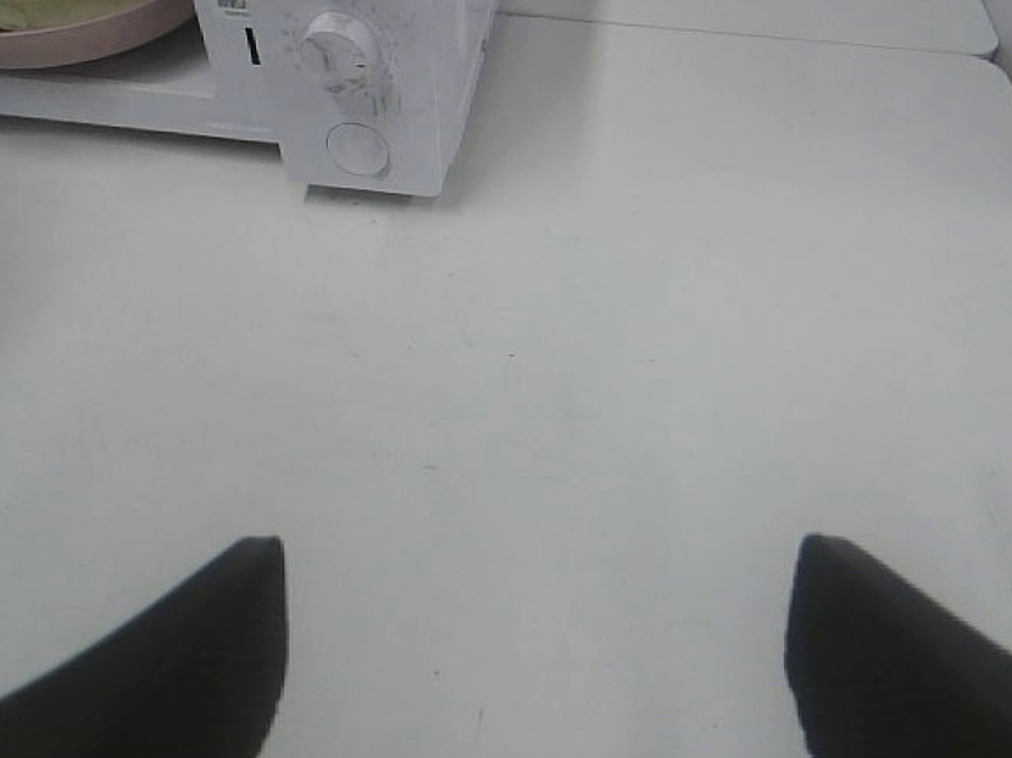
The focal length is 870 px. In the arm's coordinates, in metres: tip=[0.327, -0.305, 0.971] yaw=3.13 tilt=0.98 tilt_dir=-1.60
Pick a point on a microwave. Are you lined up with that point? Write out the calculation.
Microwave: pixel (356, 76)
Where the gripper would land if lowered vertically: below the image
Error right in the image ≈ -0.083 m
Error up in the image ≈ 0.334 m
Image right, in the arm's axes = (cos(yaw), sin(yaw)) = (cos(3.13), sin(3.13)) = (-1.000, 0.012)
Image up, in the arm's axes = (-sin(yaw), cos(yaw)) = (-0.012, -1.000)
Move = error right × image right + error up × image up = -0.083 × (-1.000, 0.012) + 0.334 × (-0.012, -1.000) = (0.079, -0.335) m
Target = tip + move = (0.327, -0.305) + (0.079, -0.335) = (0.406, -0.640) m
Distance to move = √(0.079² + (-0.335)²) = 0.344 m
Lined up (within 0.02 m)? 0.344 ≥ 0.02, so no
